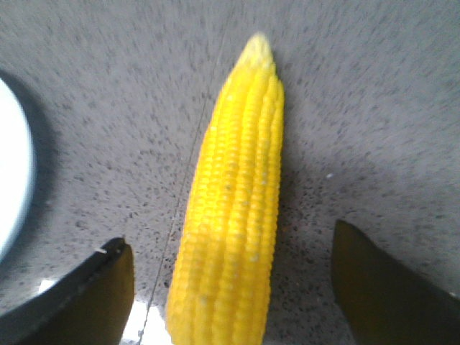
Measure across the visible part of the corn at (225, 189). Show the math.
True size ≈ 4.6 cm
Opposite edges: (192, 185), (277, 197)
Apparent size = sqrt((277 - 192)^2 + (197 - 185)^2) = 86 px
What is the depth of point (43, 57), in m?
0.257
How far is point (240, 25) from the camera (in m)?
0.260
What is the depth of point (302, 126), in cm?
23.4
